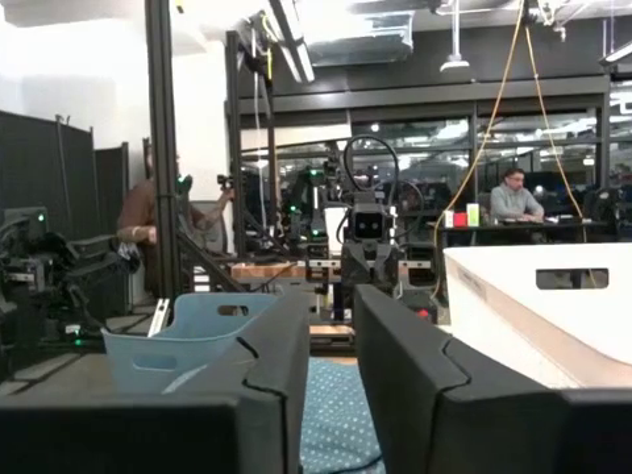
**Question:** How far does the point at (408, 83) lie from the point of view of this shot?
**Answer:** 432.5 centimeters from the camera.

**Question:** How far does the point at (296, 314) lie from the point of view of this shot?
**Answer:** 8.8 centimeters from the camera.

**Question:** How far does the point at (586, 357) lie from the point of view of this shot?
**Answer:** 18.8 centimeters from the camera.

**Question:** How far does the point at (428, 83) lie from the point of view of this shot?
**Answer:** 432.0 centimeters from the camera.

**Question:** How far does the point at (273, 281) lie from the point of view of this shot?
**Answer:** 180.9 centimeters from the camera.

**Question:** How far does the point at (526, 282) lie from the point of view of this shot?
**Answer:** 50.1 centimeters from the camera.

